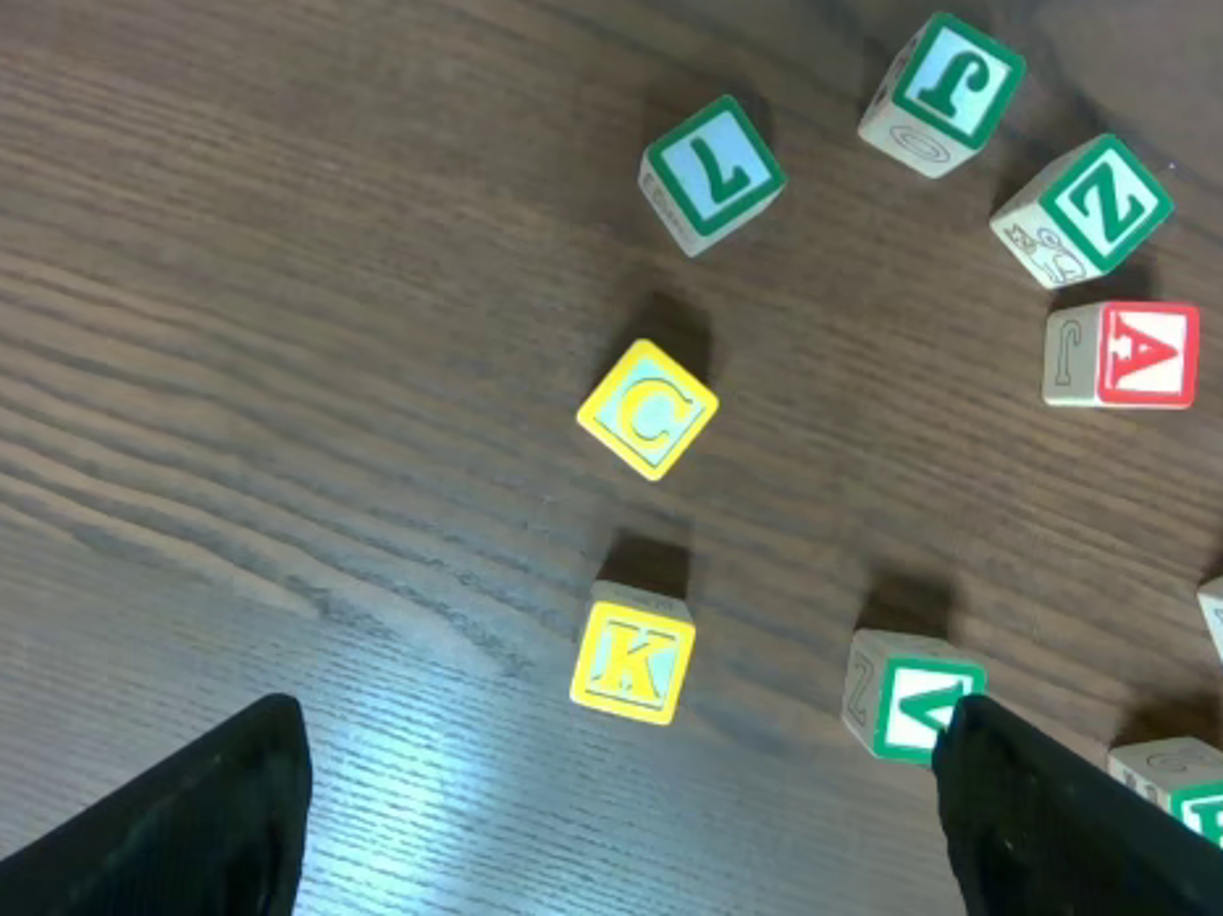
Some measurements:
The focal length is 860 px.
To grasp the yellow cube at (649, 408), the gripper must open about 30 mm.
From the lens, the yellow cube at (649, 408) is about 239 mm away.
